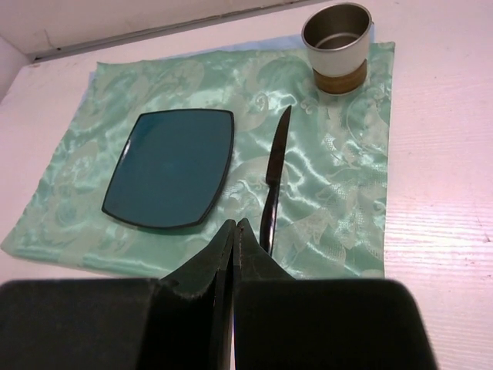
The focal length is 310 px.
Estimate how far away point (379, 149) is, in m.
0.35
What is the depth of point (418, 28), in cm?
40.4
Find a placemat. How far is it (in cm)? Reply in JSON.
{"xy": [331, 223], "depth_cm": 32.7}
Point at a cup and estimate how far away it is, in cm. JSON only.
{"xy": [336, 32], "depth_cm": 38.2}
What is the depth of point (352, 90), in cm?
38.9
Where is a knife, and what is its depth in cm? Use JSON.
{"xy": [276, 159], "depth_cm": 38.5}
